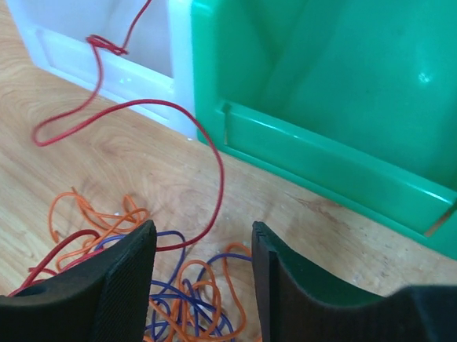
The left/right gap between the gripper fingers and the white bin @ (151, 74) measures 2.6 cm to the left.
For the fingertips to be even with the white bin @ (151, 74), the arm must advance 6.0 cm.
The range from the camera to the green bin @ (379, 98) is 16.3 cm.
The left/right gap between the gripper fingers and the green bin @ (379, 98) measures 8.4 cm to the right.
